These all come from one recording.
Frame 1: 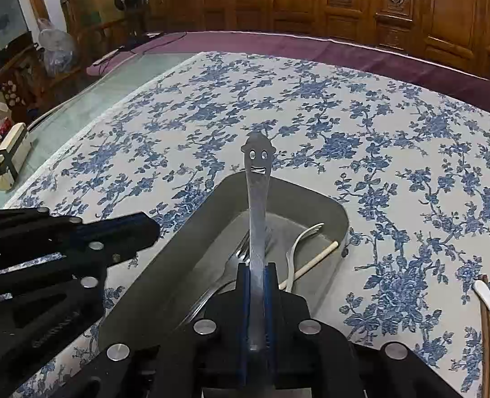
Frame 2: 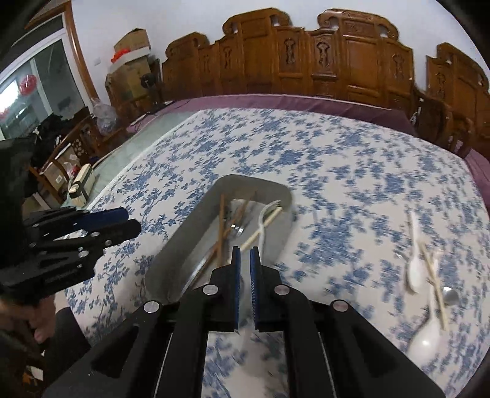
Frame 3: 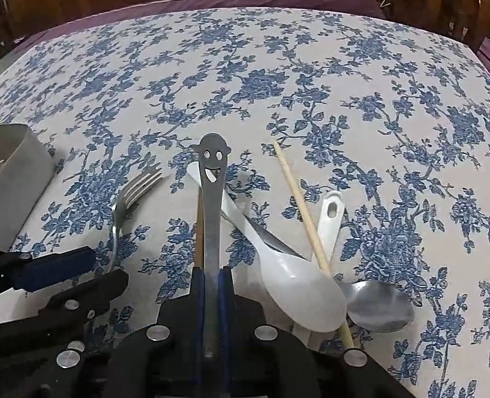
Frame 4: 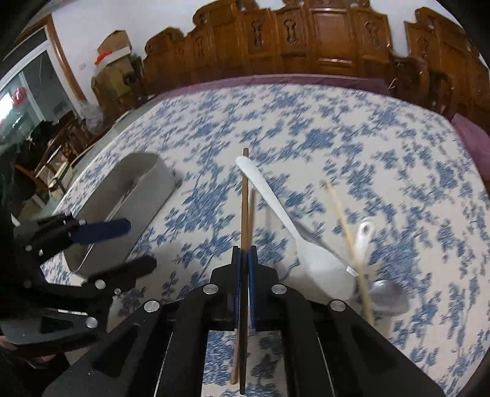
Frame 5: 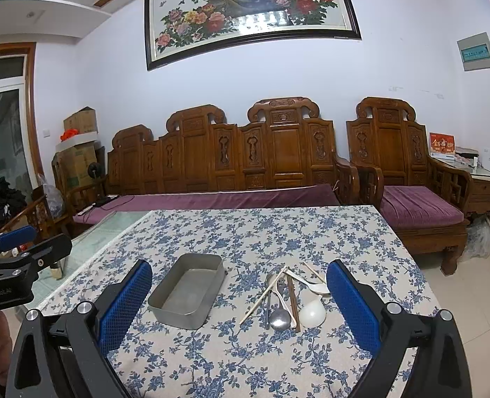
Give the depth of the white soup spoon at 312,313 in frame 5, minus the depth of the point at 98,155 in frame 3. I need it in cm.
11.9 centimeters
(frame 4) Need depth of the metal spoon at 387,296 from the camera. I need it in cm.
10.9 centimeters
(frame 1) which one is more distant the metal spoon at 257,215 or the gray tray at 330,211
The gray tray
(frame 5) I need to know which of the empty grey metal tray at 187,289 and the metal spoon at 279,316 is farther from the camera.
The empty grey metal tray
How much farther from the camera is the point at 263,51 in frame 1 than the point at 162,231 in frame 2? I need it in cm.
64.0 centimeters
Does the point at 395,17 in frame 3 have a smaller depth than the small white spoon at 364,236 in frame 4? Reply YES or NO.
NO
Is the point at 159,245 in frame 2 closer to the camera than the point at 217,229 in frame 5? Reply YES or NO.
YES
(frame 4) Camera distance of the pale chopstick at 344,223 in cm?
16.8 centimeters
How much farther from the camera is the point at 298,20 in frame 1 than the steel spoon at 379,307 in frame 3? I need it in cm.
92.5 centimeters
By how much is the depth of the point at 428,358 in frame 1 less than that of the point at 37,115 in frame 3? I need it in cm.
15.3 centimeters
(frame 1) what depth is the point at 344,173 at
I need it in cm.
31.6 centimeters
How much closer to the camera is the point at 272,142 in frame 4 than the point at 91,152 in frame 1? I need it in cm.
15.0 centimeters
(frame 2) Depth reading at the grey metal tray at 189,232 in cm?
25.7 centimeters
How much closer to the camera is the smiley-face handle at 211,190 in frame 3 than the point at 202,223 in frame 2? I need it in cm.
12.7 centimeters
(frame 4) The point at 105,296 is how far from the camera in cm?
8.4 centimeters
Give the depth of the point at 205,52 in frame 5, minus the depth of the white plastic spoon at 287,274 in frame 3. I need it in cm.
124.8 centimeters
